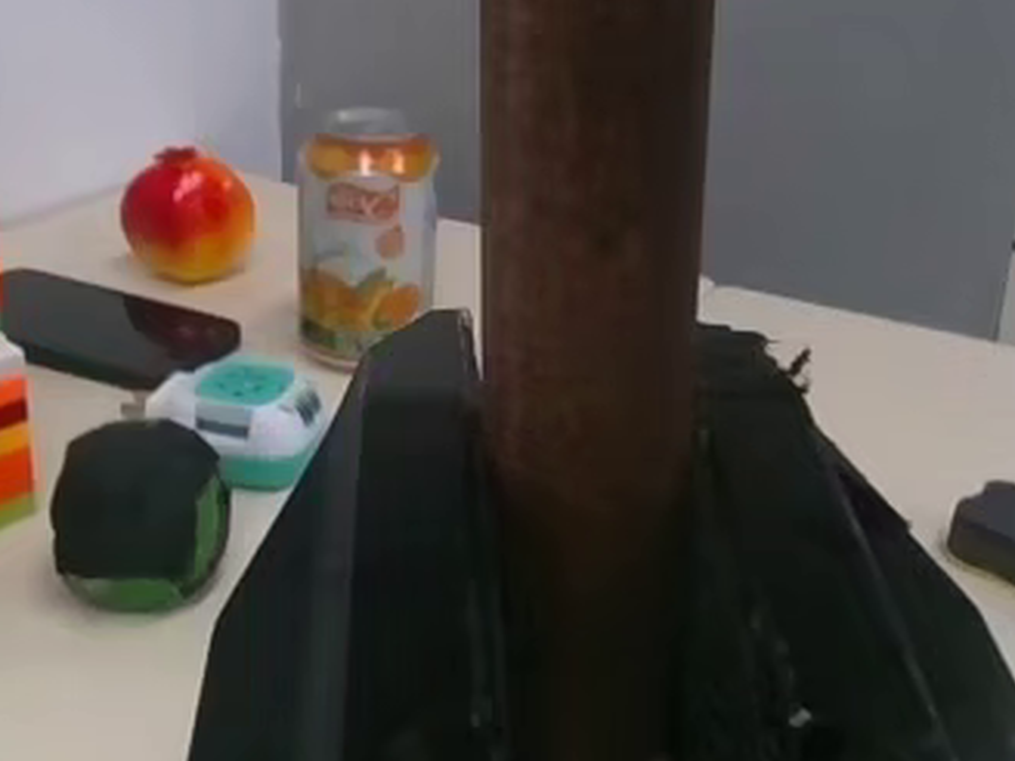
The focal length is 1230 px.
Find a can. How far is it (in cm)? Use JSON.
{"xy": [363, 168], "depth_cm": 53.7}
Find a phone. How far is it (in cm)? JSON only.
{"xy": [54, 338], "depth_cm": 56.8}
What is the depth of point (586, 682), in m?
0.073
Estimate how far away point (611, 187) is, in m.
0.066
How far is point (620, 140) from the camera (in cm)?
6.5
